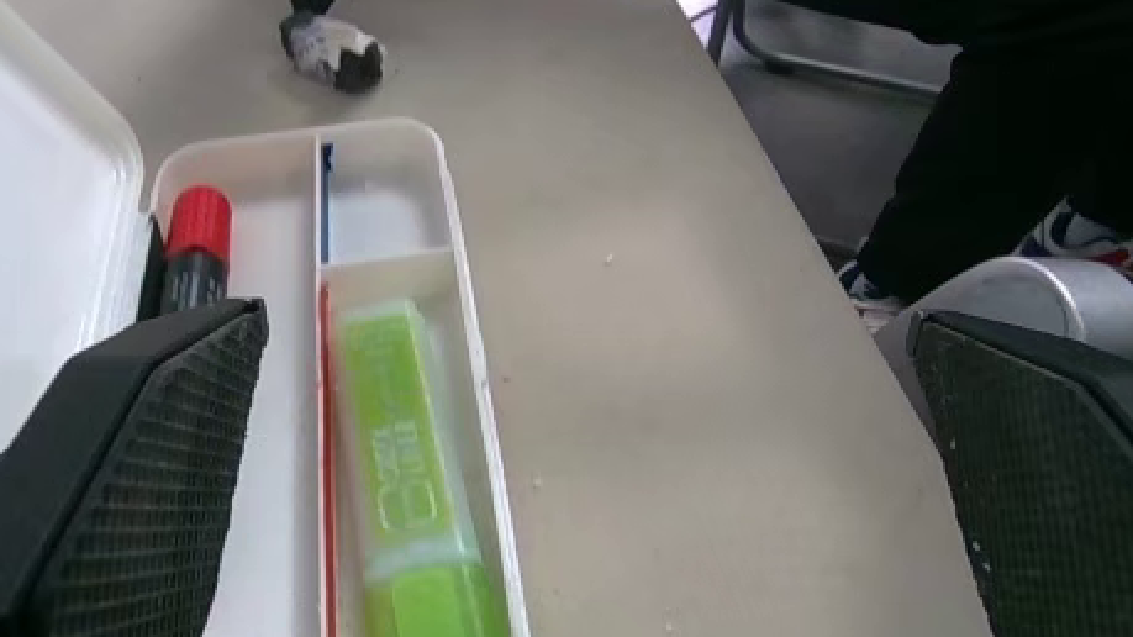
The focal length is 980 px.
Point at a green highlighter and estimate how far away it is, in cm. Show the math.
Location: (433, 606)
Edges: (361, 548), (473, 532)
Apparent size = sqrt((473 - 361)**2 + (548 - 532)**2) = 113 px
Physical size ~ 2.3 cm
Depth = focal length * physical size / apparent size = 980 * 2.3 / 113 = 19.9 cm
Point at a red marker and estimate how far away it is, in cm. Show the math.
Location: (203, 211)
Edges: (165, 247), (227, 252)
Apparent size = sqrt((227 - 165)**2 + (252 - 247)**2) = 62 px
Physical size ~ 1.6 cm
Depth = focal length * physical size / apparent size = 980 * 1.6 / 62 = 25.3 cm
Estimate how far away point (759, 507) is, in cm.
22.1
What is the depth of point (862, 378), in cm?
24.5
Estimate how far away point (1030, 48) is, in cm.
86.7
